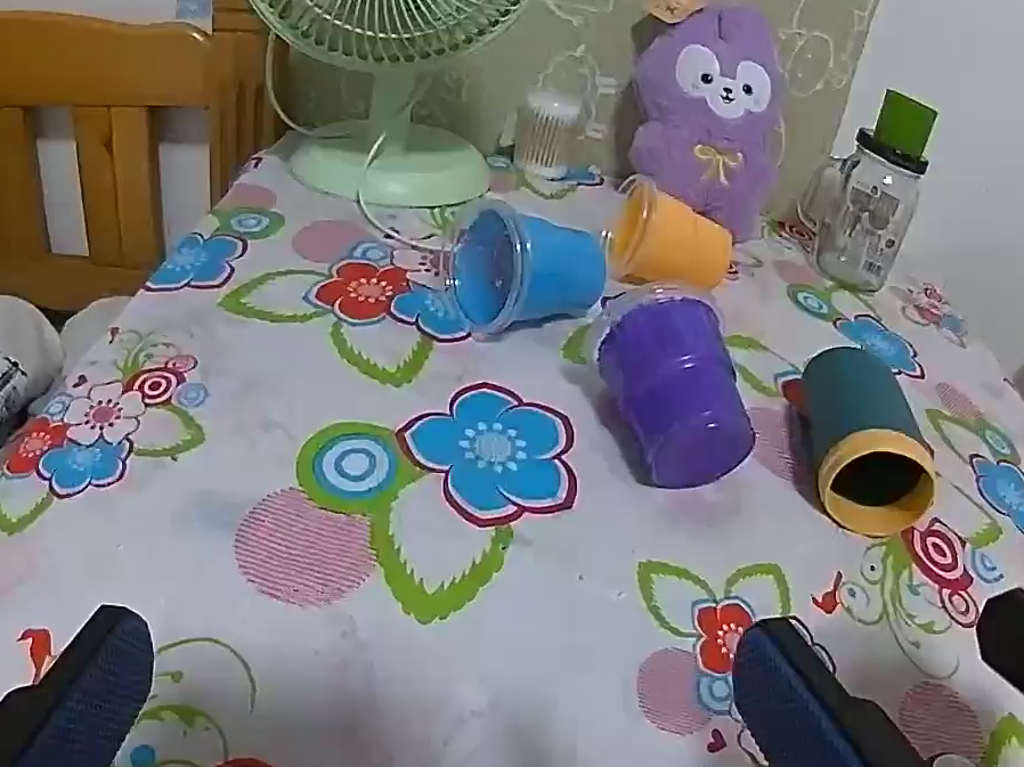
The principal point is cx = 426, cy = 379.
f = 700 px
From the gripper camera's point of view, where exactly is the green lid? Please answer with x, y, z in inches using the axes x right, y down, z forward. (15.9, -9.9, 18.6)
